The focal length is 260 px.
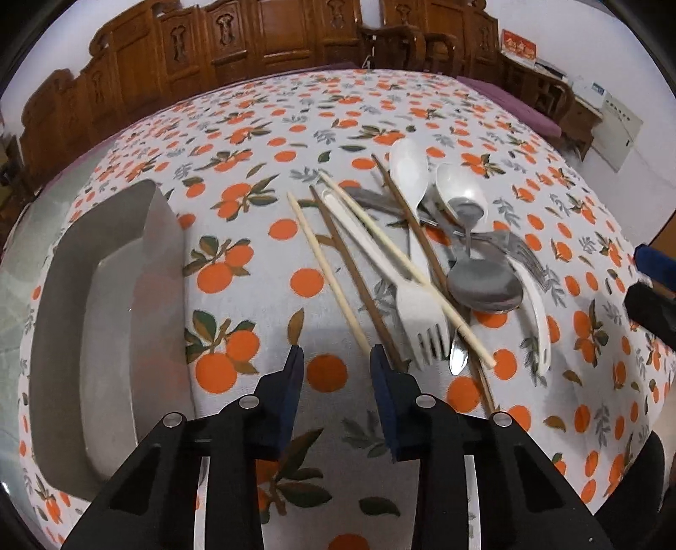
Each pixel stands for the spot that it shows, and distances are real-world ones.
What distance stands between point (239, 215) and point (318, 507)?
204 mm

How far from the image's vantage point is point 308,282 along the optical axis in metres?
0.158

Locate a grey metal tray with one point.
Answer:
(106, 295)

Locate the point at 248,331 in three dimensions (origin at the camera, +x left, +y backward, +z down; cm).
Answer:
(5.1, -14.3, 2.5)

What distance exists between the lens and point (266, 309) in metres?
0.150

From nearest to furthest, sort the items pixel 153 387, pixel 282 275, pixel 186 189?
pixel 153 387
pixel 282 275
pixel 186 189

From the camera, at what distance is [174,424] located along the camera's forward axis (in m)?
0.062

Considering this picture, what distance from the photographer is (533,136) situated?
30.8cm

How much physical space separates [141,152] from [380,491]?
50.0 cm

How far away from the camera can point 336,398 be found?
0.124 metres

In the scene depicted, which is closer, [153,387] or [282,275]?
[153,387]

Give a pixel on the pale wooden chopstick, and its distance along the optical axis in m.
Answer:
(328, 276), 0.160 m

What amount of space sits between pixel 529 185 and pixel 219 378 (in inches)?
13.49

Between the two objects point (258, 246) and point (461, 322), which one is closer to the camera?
point (461, 322)

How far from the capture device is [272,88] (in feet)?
1.237

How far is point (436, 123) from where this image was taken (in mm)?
281

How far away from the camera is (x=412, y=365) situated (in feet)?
0.431

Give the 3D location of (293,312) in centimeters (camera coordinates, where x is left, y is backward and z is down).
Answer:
(2.5, -14.9, 1.4)

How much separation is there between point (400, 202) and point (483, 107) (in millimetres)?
413
